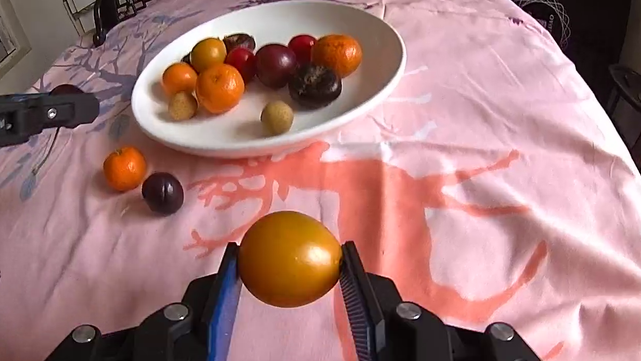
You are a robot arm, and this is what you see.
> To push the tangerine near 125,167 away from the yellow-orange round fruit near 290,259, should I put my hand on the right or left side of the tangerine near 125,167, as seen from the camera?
Right
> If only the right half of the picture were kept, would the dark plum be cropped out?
Yes
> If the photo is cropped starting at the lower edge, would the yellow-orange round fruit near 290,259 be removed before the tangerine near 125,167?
Yes
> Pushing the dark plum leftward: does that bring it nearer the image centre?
No
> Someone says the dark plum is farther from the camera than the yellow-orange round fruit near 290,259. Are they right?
Yes
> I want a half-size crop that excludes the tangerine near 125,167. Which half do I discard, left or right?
Left
